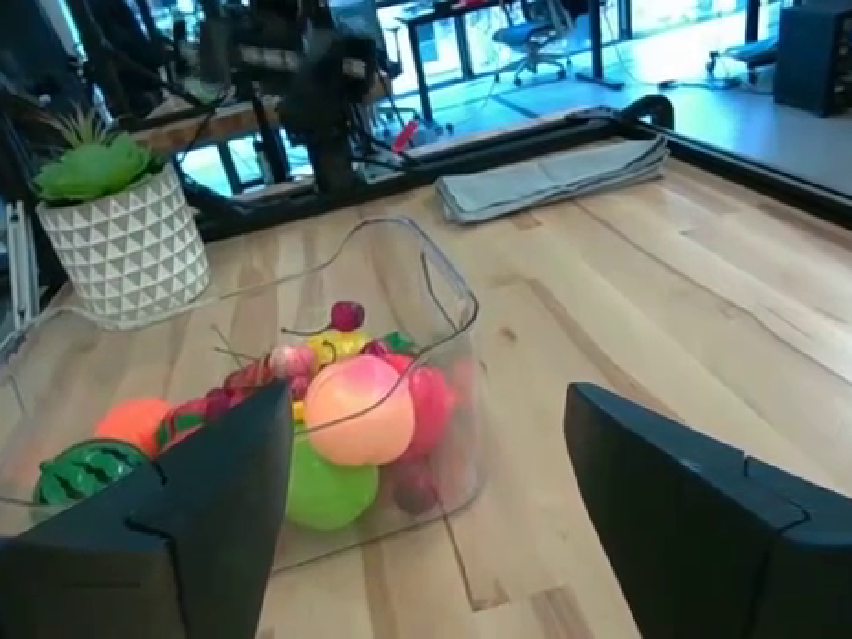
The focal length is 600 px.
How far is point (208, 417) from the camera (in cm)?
34.6
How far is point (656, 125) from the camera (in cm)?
72.1
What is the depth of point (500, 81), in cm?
519.2
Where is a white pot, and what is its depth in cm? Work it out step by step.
Location: (127, 243)
Opposite edges: (69, 272), (196, 229)
Size in pixels = sqrt((196 - 69)**2 + (272 - 229)**2) = 134 px
Real size ~ 12.2 cm
Depth = focal length * real size / size in pixels = 600 * 12.2 / 134 = 54.6 cm
